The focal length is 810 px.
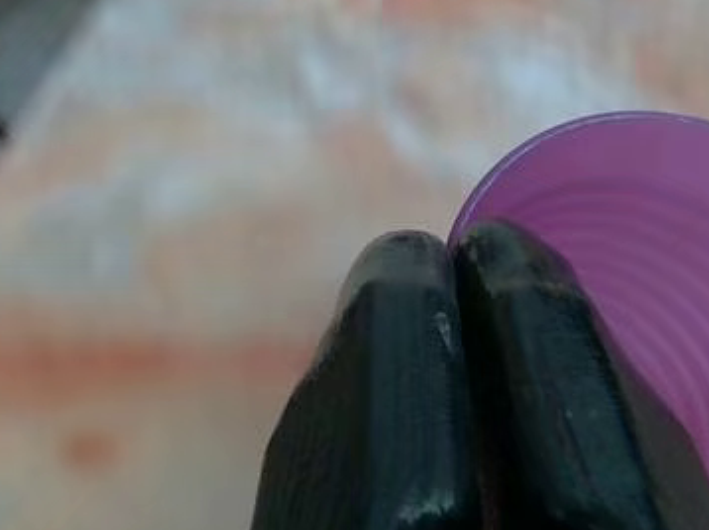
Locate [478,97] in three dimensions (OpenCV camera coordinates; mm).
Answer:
(40, -54, 255)

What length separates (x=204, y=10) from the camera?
0.914ft

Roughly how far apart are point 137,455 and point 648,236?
4.81 inches

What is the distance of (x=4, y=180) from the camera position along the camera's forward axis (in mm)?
235

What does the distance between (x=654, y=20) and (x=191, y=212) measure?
17.7cm

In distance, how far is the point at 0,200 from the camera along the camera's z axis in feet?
0.759

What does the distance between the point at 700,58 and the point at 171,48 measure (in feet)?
0.589

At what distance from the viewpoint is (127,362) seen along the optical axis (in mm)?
203

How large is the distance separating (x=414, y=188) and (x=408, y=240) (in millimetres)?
140

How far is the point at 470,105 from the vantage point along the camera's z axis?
0.830 feet

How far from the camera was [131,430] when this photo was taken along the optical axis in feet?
0.633

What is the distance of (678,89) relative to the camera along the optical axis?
10.18 inches

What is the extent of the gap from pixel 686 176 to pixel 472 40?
15.0cm

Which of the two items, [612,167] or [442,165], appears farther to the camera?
[442,165]

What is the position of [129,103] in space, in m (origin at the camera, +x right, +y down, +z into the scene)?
(-0.070, -0.051, 0.253)

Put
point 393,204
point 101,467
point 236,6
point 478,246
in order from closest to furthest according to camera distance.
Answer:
point 478,246
point 101,467
point 393,204
point 236,6

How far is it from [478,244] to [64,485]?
5.25 inches

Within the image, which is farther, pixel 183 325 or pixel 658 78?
pixel 658 78

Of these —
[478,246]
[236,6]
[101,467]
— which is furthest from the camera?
[236,6]

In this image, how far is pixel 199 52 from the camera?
26.7 centimetres

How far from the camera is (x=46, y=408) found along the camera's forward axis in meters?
0.196

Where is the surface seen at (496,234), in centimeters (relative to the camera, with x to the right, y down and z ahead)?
(1.6, -0.4, 9.2)

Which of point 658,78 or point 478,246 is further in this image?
point 658,78
